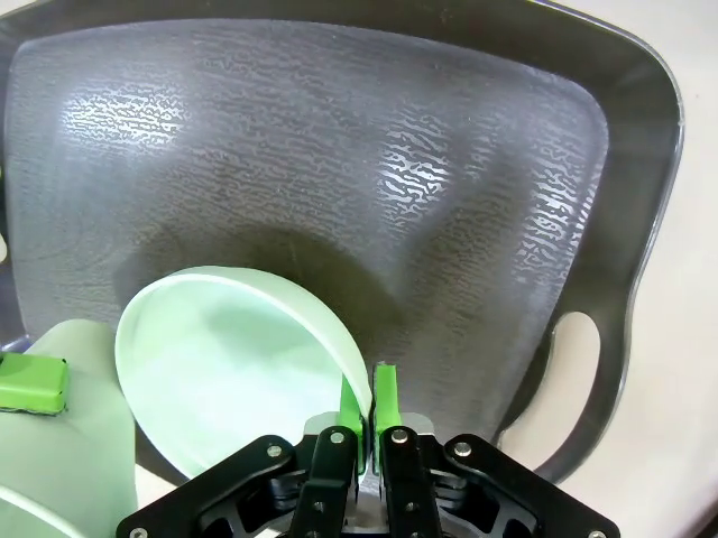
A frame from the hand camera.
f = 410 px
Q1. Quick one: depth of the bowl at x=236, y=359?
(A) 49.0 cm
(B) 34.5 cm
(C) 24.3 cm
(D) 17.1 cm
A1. D

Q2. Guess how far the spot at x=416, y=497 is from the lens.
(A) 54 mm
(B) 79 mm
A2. B

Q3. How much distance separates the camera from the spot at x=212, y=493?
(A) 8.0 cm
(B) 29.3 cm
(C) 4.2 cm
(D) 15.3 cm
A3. A

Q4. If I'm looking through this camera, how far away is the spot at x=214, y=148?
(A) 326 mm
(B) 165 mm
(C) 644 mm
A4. B

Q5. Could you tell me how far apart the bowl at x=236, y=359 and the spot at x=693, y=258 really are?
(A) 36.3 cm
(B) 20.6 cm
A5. B

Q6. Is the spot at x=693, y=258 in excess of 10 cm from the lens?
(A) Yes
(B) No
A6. A

